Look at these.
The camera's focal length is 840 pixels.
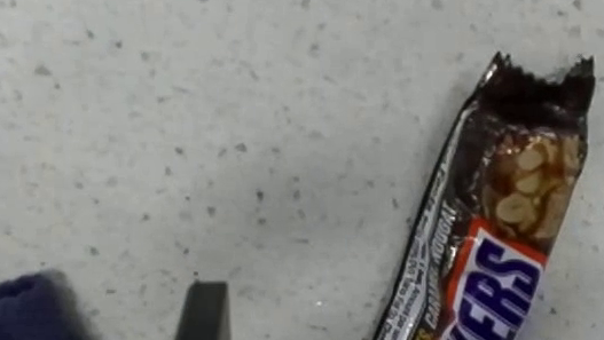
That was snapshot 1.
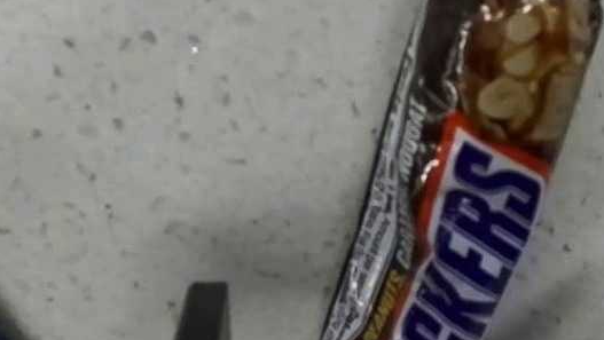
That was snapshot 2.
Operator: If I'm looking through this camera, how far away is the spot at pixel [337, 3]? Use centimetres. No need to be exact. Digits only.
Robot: 16
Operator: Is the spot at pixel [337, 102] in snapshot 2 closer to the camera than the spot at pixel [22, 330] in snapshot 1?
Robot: Yep.
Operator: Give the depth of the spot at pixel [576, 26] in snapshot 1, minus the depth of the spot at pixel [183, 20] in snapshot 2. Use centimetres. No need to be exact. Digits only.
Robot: 4
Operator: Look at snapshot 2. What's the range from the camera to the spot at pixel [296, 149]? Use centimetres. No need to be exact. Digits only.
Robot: 18
